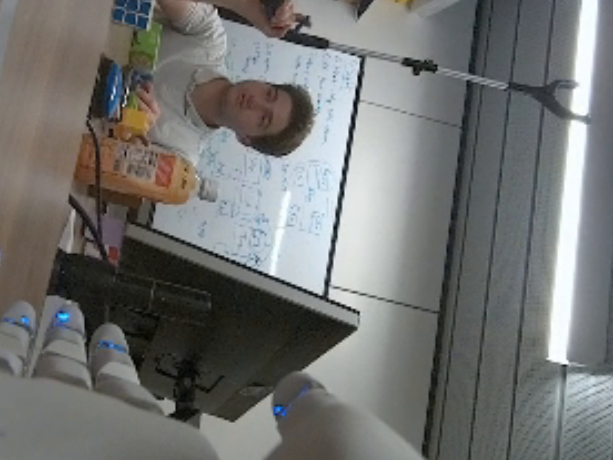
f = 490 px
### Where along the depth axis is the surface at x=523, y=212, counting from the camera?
About 228.1 cm.

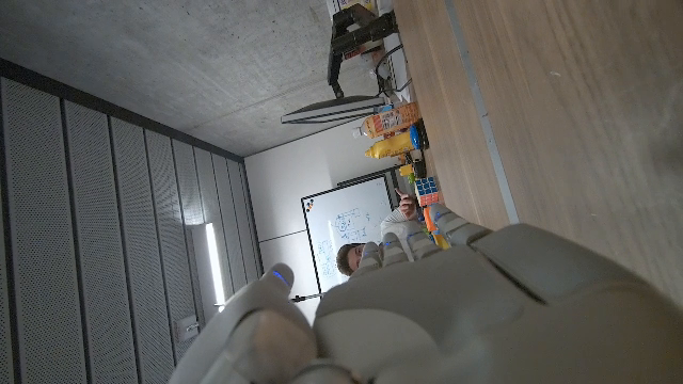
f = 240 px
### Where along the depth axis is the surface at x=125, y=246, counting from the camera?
About 129.2 cm.

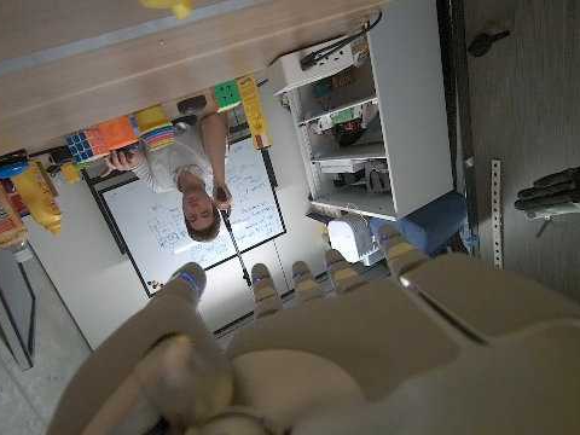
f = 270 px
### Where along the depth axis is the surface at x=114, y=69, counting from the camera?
About 24.8 cm.

